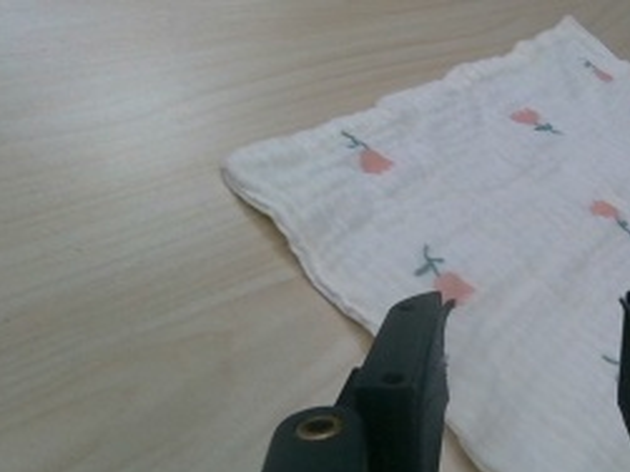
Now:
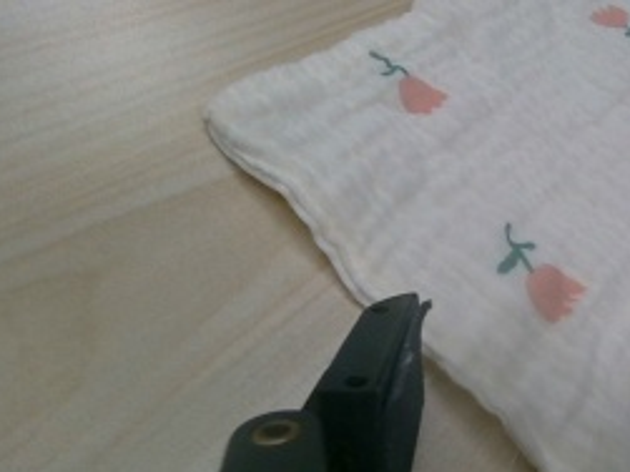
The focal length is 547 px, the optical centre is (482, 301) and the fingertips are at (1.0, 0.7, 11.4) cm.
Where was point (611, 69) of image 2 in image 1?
[520, 151]
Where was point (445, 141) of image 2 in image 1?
[389, 192]
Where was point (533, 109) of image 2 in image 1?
[457, 175]
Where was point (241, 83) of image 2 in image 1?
[249, 146]
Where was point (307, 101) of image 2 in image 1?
[293, 160]
